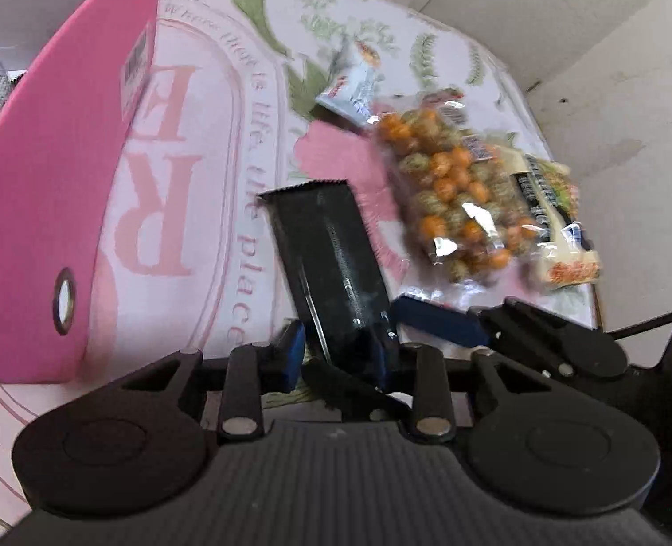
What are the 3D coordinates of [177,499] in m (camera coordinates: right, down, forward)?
(-0.026, 0.039, 0.041)

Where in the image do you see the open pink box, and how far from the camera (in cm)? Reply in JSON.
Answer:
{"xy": [51, 201], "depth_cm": 7.2}

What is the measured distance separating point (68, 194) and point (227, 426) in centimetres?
9.4

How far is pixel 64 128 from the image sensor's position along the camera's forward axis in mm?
69

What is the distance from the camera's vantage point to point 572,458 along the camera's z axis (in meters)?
0.043

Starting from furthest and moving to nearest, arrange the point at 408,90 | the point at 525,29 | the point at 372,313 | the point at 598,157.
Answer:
the point at 598,157, the point at 525,29, the point at 408,90, the point at 372,313

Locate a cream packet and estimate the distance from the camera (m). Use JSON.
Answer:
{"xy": [556, 228], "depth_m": 0.259}

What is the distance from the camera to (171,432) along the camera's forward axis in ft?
0.181

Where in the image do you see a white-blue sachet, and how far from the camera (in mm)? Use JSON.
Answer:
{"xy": [352, 91], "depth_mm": 211}

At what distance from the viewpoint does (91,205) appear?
0.115 metres

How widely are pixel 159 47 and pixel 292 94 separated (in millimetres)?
115

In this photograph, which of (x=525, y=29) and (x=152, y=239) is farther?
(x=525, y=29)

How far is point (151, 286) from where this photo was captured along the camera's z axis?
14.4cm

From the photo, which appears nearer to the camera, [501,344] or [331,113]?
[501,344]

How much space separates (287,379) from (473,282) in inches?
7.21

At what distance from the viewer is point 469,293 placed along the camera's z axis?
9.18 inches

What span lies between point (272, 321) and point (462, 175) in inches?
5.98

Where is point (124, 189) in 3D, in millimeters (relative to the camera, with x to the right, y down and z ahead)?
(-115, -44, 150)

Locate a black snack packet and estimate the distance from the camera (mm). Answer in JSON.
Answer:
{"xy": [330, 255], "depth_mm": 177}

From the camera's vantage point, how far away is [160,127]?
0.553 feet

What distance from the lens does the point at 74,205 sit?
0.093 meters
